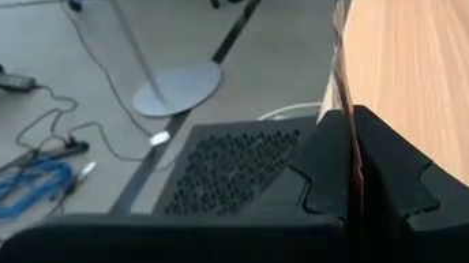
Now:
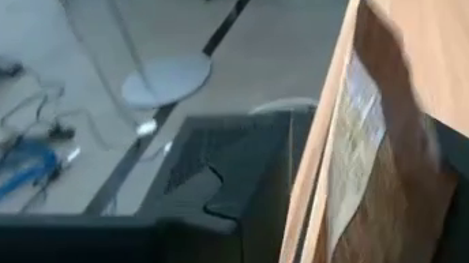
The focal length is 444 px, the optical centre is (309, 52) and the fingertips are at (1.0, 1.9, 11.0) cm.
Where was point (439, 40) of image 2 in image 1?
[438, 37]
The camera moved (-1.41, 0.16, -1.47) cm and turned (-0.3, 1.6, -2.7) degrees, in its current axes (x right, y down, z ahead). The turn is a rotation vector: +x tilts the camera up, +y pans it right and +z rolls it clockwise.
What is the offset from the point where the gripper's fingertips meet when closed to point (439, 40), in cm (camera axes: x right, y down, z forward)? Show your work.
In image 1: (438, 37)
Lens distortion: small
Without the rotation = (438, 37) rotated by (0.3, -1.6, 2.7) degrees = (425, 41)
Shift in x = 425 − 439 = -14 px
Pixels from centre = 425 − 309 = 116 px
Depth = (focal length × move right − pixels from centre × move ahead) / shift = (444 × (-1.41) − 116 × (-1.47)) / (-14) = (-626.04 − (-170.52)) / (-14) = -455.52 / (-14) = 32.5 cm
Right of the camera = (x − centre x) × depth / focal length = (439 − 309) × 32.5 / 444 = 9.5 cm
Down from the camera = (y − centre y) × depth / focal length = (40 − 52) × 32.5 / 444 = -0.9 cm
From the fingertips = (right, down, depth) − fingertips = (9.5, -0.9, 32.5) − (1.0, 1.9, 11.0) = (8.5, -2.8, 21.5) cm
Between the fingers? no
